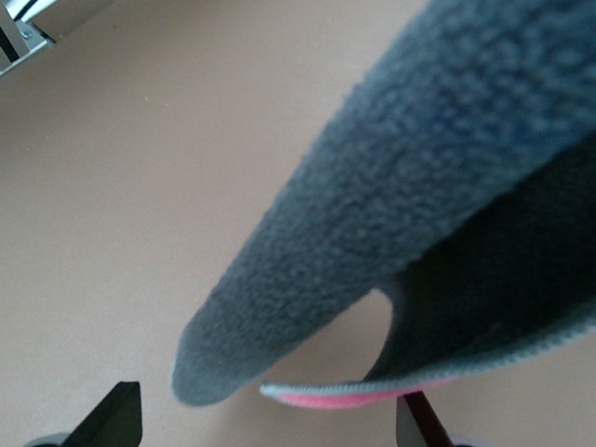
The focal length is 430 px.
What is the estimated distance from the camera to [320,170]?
10.2 cm

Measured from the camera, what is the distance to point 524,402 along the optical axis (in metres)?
0.44

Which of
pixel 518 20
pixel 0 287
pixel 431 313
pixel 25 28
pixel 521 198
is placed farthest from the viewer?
pixel 25 28

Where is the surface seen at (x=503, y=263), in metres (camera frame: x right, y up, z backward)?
(0.059, -0.011, -0.123)

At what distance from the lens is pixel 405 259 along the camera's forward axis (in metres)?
0.11

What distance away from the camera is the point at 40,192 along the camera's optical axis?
1.369 feet

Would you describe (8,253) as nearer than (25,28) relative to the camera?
Yes

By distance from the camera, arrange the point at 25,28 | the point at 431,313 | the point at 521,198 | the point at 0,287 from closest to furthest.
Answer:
the point at 521,198
the point at 431,313
the point at 0,287
the point at 25,28

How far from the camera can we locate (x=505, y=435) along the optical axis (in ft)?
1.40

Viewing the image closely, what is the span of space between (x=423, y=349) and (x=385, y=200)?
0.246ft

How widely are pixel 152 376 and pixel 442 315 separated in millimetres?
317

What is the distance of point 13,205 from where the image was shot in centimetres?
40.9

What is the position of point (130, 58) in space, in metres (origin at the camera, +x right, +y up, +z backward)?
(-0.187, 0.184, -0.483)

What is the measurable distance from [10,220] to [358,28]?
45.8 centimetres

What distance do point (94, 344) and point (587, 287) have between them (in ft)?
1.27

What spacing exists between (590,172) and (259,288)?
8.8 cm

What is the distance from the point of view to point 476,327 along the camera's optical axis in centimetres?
13.1

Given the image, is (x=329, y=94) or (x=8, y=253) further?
(x=329, y=94)

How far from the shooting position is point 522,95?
8.2cm

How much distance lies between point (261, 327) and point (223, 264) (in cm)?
30.6

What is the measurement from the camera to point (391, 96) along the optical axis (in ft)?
0.29

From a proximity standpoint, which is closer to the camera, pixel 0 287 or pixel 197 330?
pixel 197 330

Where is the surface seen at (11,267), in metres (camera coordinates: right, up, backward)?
(-0.261, -0.040, -0.391)
